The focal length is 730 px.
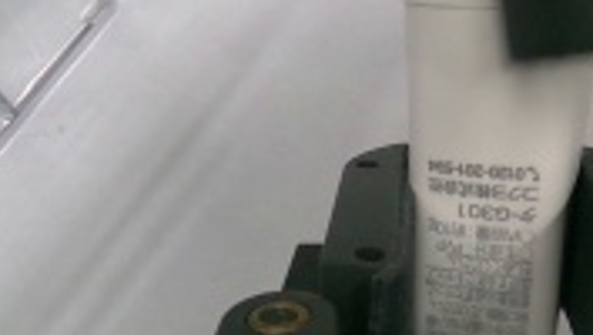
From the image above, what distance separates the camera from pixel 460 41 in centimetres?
8.3

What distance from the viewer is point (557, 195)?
88 millimetres

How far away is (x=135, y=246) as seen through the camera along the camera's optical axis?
7.23 inches

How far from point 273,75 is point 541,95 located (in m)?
0.123

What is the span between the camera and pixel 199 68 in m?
0.201

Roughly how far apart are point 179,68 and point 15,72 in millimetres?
39

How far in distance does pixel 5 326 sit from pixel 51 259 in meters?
0.018

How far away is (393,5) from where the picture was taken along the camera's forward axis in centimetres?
21.0

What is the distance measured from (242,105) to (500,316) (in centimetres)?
11.8

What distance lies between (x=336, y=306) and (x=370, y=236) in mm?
11

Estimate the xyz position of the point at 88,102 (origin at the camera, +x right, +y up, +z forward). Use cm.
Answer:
(-5.0, 1.6, 19.7)

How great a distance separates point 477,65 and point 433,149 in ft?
0.041

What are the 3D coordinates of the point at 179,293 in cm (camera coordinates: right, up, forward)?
(-2.7, -3.0, 18.0)

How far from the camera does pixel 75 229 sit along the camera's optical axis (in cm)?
18.5

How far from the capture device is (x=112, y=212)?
18.7cm

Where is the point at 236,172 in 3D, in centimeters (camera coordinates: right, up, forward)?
(-1.4, -0.1, 19.1)

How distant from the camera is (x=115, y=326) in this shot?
17.7cm

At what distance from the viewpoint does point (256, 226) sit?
186mm
